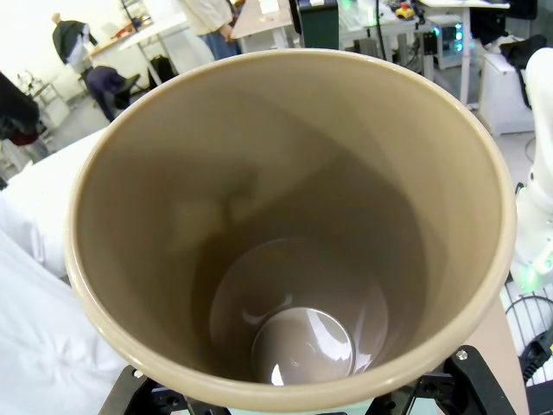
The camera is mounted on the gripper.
[request] how far away is the point at column 73, row 12 from the camera in this shot
[reply] 3.17 m
[request] how far away is the point at column 62, row 166 from the camera in this shot
[reply] 1.06 m
[request] how far away is the point at column 454, row 17 from the camera in this shot
[reply] 1.90 m
[request] how far away is the point at column 283, row 44 from the camera in this shot
[reply] 1.64 m
[request] how far away is the point at column 98, row 81 from the camera in this shot
[reply] 2.83 m
[request] how far away is the point at column 458, row 45 from the camera in this shot
[reply] 2.16 m
[request] How far is the point at column 79, row 42 from where the picture was taken?
[reply] 3.37 m
[request] How far is the point at column 458, row 45 located from the point at column 98, row 81?
[reply] 3.61 m
